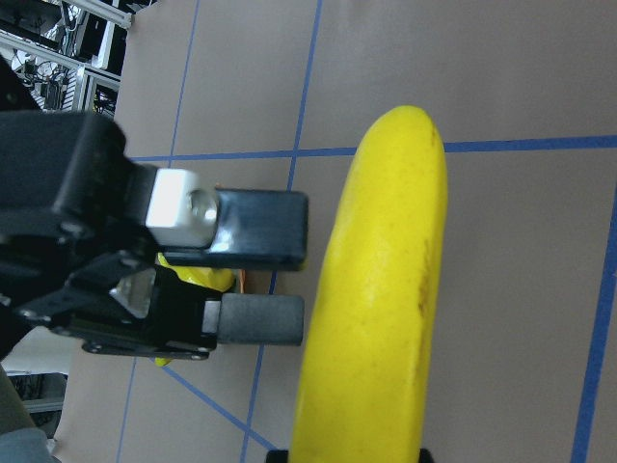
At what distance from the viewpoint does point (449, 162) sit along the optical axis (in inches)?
17.91

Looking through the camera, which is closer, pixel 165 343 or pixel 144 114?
pixel 165 343

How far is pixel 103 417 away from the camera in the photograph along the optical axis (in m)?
1.011

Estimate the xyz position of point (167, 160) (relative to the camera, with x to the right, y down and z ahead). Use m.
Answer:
(-0.302, -0.148, 0.949)

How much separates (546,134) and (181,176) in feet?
1.221

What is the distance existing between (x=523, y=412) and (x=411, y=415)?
0.301 meters

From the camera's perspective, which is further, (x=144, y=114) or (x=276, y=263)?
(x=144, y=114)

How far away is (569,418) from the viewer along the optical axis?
348mm

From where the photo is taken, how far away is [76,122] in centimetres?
10.2

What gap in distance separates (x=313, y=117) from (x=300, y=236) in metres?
0.521

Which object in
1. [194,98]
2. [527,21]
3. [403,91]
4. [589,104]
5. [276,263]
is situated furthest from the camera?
[194,98]

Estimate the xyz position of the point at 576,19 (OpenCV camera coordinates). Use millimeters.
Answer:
(231, -182, 383)

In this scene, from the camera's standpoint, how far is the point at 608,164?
351 millimetres

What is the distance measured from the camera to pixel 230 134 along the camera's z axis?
0.773 metres

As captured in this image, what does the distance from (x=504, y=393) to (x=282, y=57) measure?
0.553 m

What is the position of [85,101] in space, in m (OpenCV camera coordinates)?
(-0.873, -0.501, 1.734)

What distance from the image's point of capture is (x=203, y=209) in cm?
11.7

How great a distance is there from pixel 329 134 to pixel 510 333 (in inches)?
13.09

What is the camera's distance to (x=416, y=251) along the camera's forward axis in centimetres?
14.4

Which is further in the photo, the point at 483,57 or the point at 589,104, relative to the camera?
the point at 483,57

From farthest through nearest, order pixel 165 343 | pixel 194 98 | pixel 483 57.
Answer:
pixel 194 98
pixel 483 57
pixel 165 343

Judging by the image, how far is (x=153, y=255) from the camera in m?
0.120

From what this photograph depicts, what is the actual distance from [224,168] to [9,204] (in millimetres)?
688
